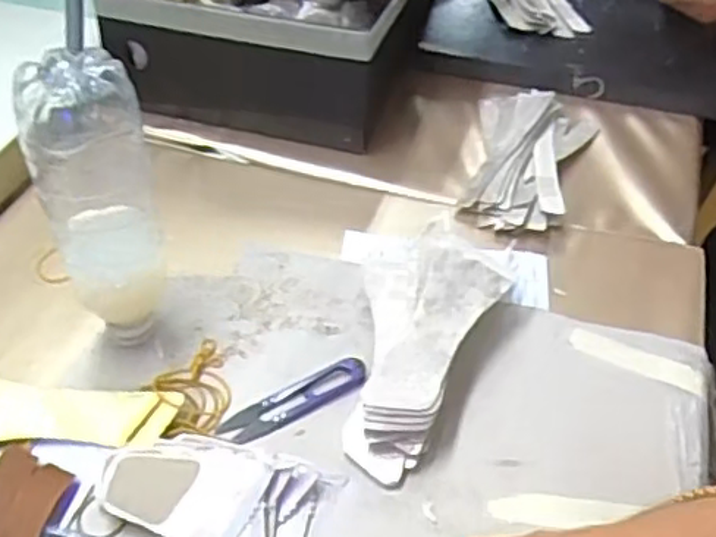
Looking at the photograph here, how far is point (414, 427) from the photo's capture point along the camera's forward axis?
46.8 centimetres

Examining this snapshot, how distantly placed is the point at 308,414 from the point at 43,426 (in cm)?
15.9

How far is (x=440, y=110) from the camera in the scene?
0.76m

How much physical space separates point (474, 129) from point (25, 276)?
15.63 inches

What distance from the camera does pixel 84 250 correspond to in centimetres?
46.9

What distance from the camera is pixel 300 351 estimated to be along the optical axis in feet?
1.77

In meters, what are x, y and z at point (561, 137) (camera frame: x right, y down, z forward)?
(0.179, -0.116, 0.728)

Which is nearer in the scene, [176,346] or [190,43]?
[176,346]

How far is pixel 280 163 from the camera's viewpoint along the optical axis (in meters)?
0.70

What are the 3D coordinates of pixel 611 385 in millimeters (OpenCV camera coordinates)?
(161, 74, 527)

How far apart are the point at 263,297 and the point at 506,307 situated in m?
0.17

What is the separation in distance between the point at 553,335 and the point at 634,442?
91 millimetres

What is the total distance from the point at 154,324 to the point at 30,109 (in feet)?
0.61

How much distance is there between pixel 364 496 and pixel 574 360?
172 mm

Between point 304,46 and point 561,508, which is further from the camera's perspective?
point 304,46

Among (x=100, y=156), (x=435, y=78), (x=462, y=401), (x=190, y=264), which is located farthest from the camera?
(x=435, y=78)

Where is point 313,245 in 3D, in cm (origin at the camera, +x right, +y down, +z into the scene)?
(-3.4, -1.7, 61.8)

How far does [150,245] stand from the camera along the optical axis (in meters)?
0.49

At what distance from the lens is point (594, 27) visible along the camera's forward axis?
2.757 ft

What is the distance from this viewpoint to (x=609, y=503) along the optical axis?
0.46 metres

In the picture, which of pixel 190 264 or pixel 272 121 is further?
pixel 272 121

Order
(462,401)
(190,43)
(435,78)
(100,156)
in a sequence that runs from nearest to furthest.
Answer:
1. (100,156)
2. (462,401)
3. (190,43)
4. (435,78)

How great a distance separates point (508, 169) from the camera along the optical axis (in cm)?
65.5
